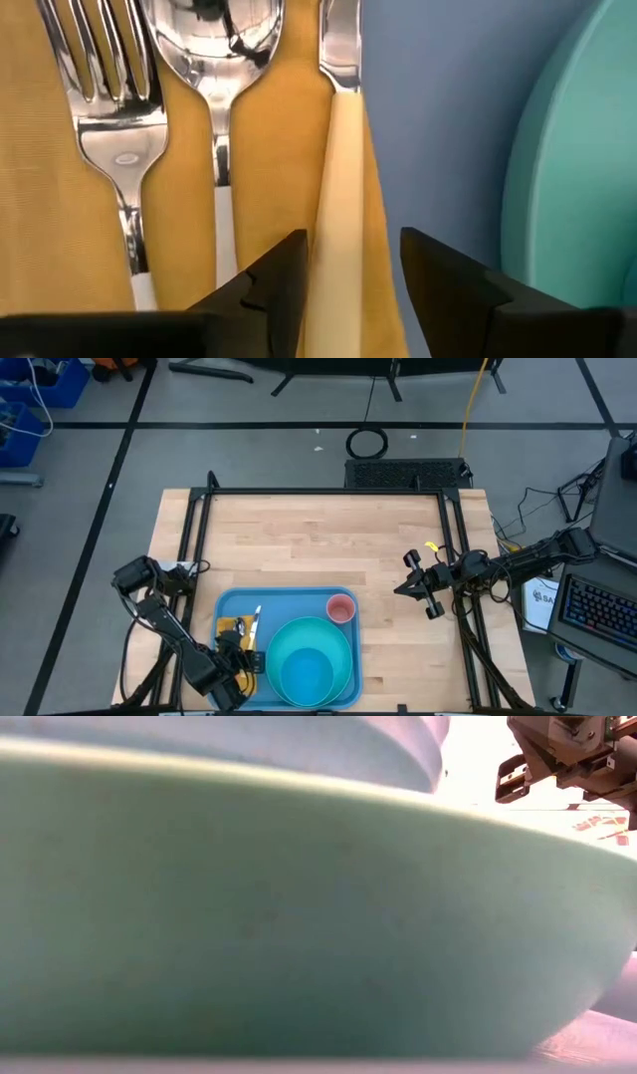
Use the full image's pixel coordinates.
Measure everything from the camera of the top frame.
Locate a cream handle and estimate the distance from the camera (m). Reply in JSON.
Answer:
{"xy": [338, 199], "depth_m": 0.106}

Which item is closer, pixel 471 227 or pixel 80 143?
pixel 80 143

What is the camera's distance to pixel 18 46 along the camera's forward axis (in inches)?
3.70

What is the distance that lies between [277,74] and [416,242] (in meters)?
0.07

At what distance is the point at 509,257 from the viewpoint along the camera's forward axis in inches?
4.48

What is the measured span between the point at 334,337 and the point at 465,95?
0.337 feet

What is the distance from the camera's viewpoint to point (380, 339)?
120 mm

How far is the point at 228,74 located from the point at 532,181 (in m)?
0.10

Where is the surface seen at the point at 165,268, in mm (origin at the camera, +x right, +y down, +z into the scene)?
(-52, 29, 106)

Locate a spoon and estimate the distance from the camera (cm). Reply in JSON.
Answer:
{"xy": [214, 59], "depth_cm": 10.2}

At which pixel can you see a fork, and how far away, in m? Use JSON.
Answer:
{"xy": [115, 120], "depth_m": 0.098}

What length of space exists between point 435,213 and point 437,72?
56mm

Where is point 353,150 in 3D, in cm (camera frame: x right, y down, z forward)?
(1.1, -1.1, 10.8)

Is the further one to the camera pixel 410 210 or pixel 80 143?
pixel 410 210

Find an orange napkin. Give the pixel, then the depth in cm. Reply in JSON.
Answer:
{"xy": [40, 199], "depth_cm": 9.7}

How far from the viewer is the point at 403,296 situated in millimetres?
127

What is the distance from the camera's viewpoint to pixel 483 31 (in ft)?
0.42

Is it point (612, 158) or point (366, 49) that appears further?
point (612, 158)

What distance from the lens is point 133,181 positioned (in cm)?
10.2

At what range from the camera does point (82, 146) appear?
0.10 meters

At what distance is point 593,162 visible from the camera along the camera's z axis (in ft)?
0.48
